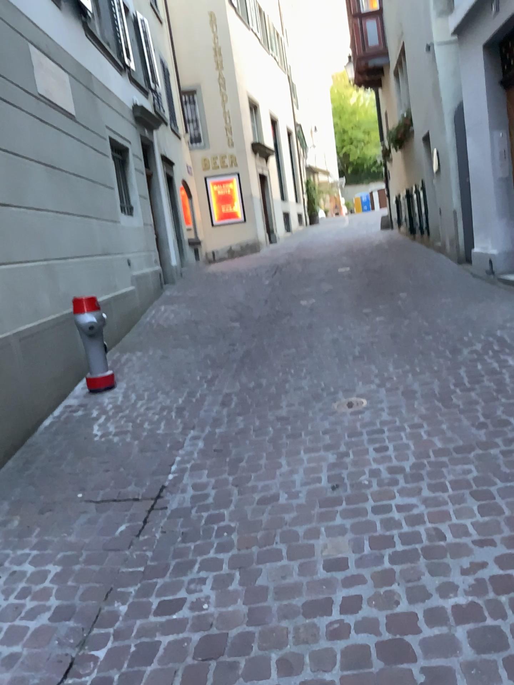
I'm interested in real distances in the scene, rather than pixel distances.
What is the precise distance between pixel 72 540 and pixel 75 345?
2.57 m

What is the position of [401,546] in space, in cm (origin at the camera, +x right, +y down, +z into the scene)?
(52, 75, 205)

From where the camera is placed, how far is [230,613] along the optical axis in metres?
1.91

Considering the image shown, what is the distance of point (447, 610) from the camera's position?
1.71 metres

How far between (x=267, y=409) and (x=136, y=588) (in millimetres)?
1678

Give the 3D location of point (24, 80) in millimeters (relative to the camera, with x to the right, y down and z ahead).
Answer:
(-1885, -2074, 4668)

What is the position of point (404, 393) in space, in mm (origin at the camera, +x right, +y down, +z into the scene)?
(912, 359, 3523)

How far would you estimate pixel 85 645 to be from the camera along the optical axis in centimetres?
188

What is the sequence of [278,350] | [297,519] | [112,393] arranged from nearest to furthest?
1. [297,519]
2. [112,393]
3. [278,350]

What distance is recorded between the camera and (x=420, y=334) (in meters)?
4.51

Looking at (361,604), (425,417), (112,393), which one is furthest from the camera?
(112,393)

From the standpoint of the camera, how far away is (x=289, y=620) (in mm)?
1803

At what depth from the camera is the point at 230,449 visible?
319 cm

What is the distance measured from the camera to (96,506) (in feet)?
9.22

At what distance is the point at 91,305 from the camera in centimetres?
461

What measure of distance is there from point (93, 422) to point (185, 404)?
633 mm

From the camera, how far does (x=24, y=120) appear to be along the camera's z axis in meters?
4.58

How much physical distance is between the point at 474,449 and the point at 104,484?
186cm

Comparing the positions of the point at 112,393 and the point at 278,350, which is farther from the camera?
the point at 278,350

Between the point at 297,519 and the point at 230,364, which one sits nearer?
the point at 297,519

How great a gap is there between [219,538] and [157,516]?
1.31 feet

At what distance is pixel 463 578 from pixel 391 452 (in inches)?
38.5
